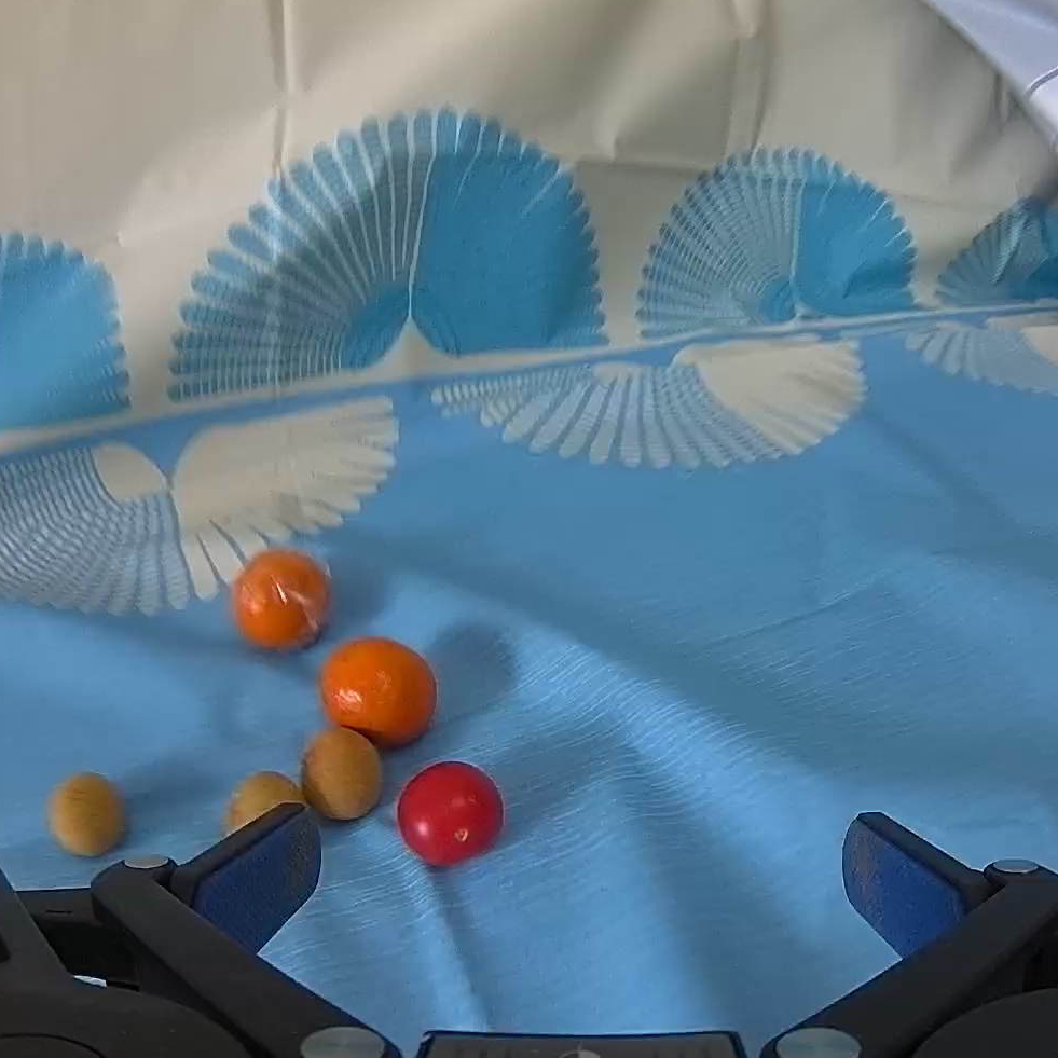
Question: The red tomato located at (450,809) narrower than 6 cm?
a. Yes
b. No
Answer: a

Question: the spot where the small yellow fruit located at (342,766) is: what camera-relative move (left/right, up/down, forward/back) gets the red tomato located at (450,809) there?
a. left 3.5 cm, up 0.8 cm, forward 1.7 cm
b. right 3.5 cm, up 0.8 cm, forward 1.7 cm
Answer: a

